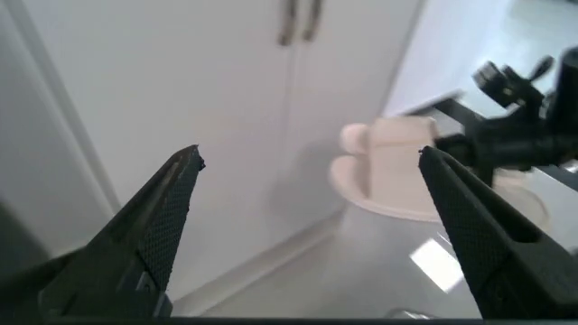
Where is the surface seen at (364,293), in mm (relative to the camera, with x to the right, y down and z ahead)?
(206, 345, 792)

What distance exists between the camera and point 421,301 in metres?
0.784

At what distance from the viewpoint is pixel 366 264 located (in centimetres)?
86.0

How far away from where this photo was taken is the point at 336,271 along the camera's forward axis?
0.838m

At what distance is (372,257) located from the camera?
877 mm

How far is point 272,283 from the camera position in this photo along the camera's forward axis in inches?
30.67

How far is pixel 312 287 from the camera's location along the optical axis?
79.9 centimetres

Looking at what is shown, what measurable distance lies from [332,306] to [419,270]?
28.8cm

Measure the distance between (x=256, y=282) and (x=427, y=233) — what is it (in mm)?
576

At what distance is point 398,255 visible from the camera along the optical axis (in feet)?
2.918

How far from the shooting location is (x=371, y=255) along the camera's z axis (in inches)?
34.83

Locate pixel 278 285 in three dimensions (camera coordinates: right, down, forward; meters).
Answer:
(-0.025, 0.320, 0.787)

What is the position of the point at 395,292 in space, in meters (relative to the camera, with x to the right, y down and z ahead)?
(0.292, 0.346, 0.799)

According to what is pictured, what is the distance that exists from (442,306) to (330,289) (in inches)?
11.69

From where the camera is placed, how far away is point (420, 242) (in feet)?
3.043

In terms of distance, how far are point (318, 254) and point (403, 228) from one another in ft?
1.019
